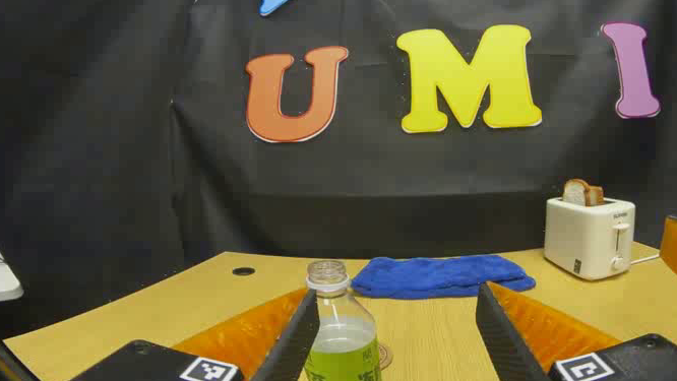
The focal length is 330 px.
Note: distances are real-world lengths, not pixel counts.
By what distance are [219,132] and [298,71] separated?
11.30 inches

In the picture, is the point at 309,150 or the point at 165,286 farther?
the point at 309,150

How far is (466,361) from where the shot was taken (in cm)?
29.9

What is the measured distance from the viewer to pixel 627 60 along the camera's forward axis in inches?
20.05

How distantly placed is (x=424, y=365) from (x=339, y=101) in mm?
619

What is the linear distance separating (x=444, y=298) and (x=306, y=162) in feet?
1.47

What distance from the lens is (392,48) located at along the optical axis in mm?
673

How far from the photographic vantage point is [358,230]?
0.72 m

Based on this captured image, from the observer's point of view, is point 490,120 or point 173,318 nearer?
point 173,318

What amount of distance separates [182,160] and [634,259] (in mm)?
1142

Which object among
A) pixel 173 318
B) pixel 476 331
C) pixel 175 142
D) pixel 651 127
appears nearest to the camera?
pixel 476 331

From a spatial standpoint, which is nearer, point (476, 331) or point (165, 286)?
point (476, 331)

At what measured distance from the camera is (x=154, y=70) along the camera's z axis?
2.643 feet

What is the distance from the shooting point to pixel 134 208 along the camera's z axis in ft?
2.50

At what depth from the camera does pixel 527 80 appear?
0.60 m

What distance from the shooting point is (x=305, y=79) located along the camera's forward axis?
0.77 meters

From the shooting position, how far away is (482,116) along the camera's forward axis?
630 millimetres

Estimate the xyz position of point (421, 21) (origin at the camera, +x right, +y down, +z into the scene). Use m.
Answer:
(0.183, -0.451, 0.651)

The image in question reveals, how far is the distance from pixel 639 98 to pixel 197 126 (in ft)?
3.95

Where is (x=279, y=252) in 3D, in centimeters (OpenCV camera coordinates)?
(-15.4, 17.9, 80.5)

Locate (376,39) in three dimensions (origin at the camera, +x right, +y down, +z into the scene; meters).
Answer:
(0.079, -0.403, 0.683)

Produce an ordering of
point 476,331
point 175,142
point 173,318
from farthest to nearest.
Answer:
point 175,142 > point 173,318 > point 476,331

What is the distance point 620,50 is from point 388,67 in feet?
2.04
